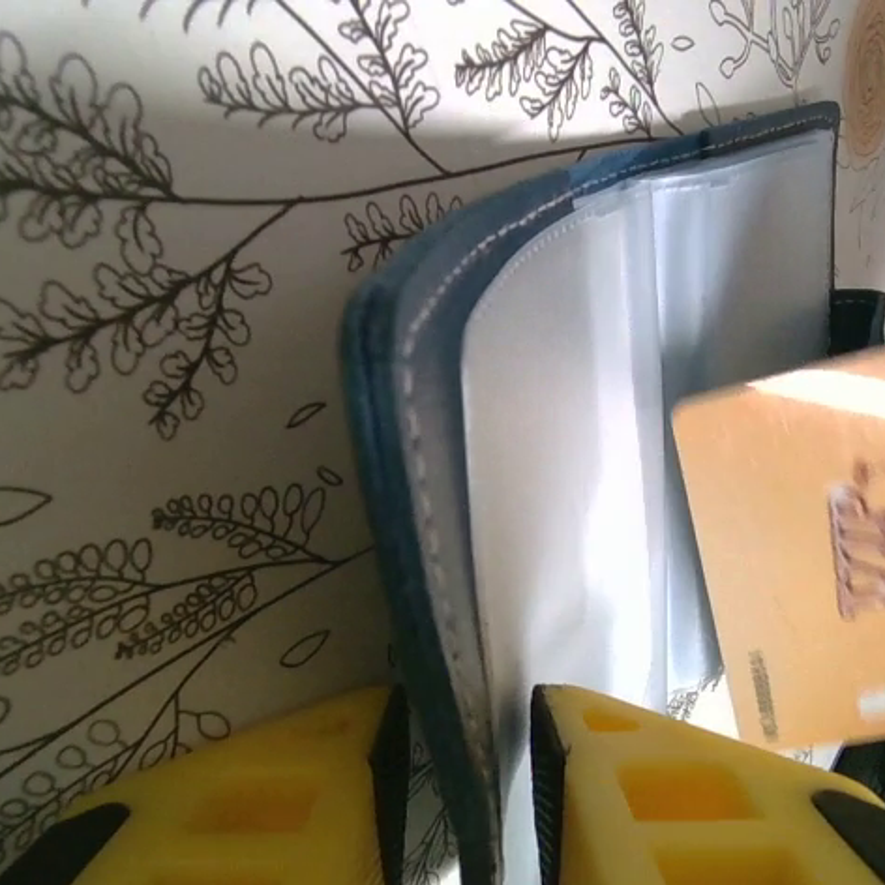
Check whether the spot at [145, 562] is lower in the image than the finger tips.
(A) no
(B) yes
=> A
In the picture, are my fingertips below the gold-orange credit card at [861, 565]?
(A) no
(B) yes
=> B
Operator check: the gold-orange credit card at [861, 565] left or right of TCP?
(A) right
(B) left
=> A
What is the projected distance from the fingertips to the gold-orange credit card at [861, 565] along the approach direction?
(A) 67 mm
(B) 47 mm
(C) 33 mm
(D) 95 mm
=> C
